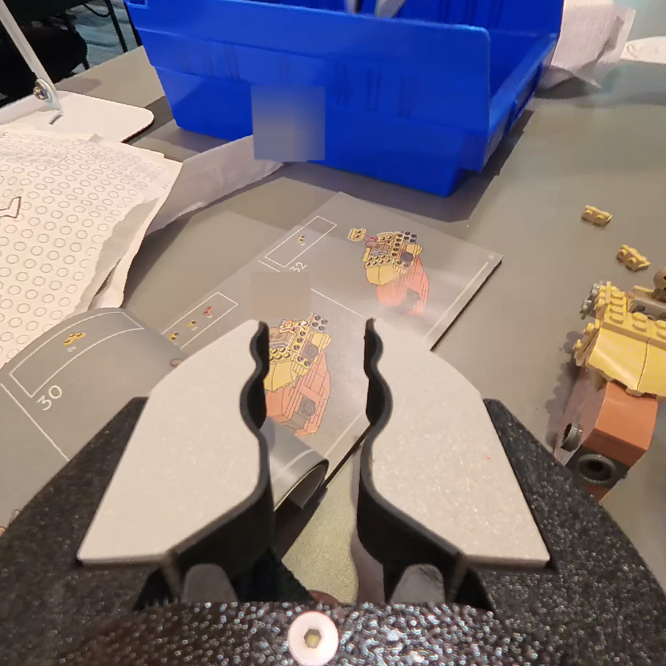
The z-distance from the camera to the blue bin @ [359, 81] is 10.9 inches.
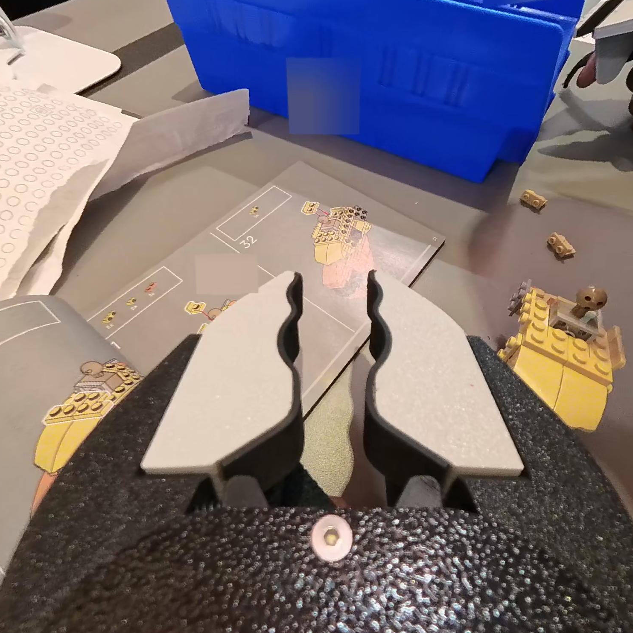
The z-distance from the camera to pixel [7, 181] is 8.0 inches.
